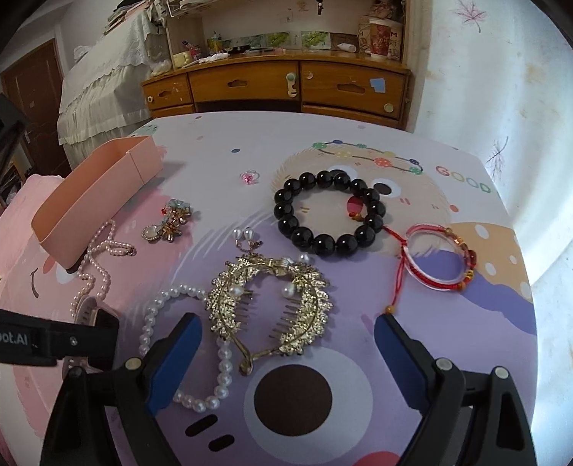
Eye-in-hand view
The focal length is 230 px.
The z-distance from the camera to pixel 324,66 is 59 centimetres.
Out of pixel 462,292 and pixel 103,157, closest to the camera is pixel 462,292.
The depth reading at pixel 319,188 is 20 centimetres.
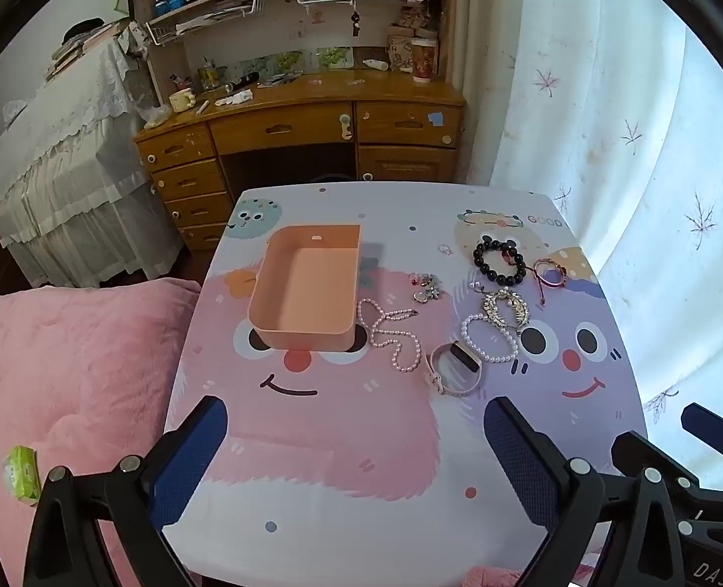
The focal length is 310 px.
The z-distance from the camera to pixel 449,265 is 44 centimetres.
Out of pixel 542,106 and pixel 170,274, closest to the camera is pixel 542,106.
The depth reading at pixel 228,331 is 38 centimetres.
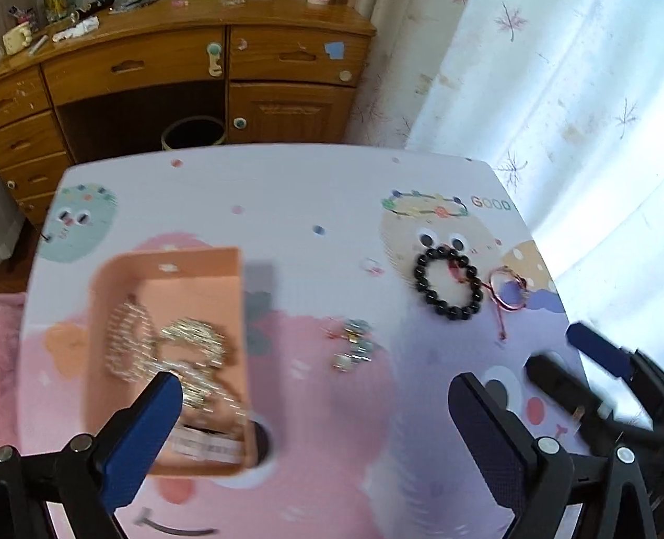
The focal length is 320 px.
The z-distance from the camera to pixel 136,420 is 7 centimetres.
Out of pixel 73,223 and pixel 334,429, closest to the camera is pixel 334,429.
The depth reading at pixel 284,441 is 23 centimetres.
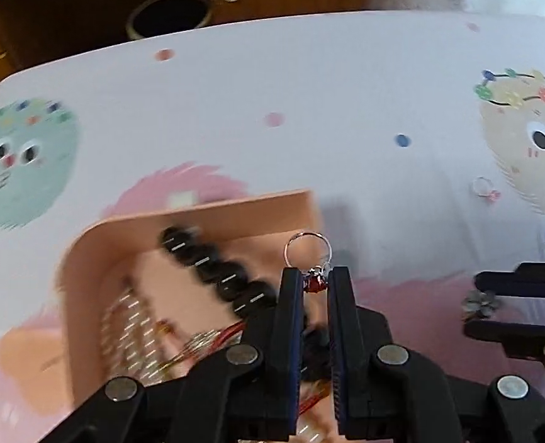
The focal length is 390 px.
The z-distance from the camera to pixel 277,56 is 28 centimetres.
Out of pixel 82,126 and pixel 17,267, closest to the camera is pixel 17,267.
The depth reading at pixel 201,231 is 20 centimetres.
